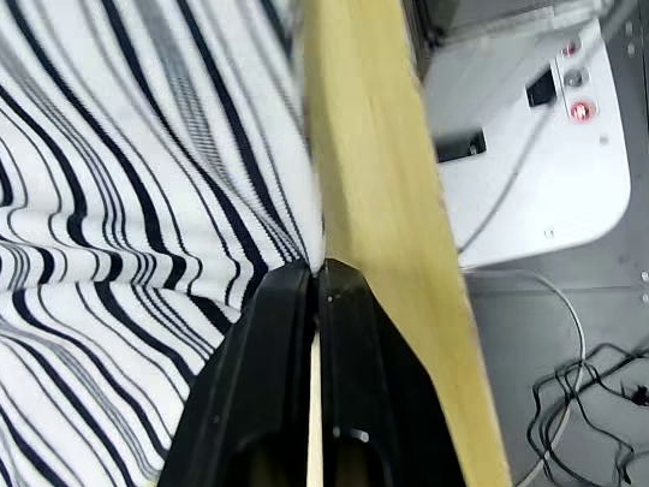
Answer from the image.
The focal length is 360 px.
**Question:** checking depth order, the spot at pixel (17, 483) or the spot at pixel (244, 61) nearer the camera?
A: the spot at pixel (244, 61) B: the spot at pixel (17, 483)
**Answer:** A: the spot at pixel (244, 61)

**Question:** How far back from the lens is the spot at pixel (408, 221)?
A: 4.3 inches B: 6.5 inches C: 2.8 inches D: 1.9 inches
**Answer:** A: 4.3 inches

**Question:** I'd like the distance from the camera to the spot at pixel (349, 251).
A: 15.3 inches B: 4.3 inches C: 8.1 inches
**Answer:** B: 4.3 inches

**Question:** What's the camera depth reading for the spot at pixel (161, 254)?
A: 4.4 inches B: 2.7 inches
**Answer:** A: 4.4 inches

**Question:** 6 inches — is the spot at pixel (415, 122) closer than that to the camera?
A: No B: Yes
**Answer:** B: Yes

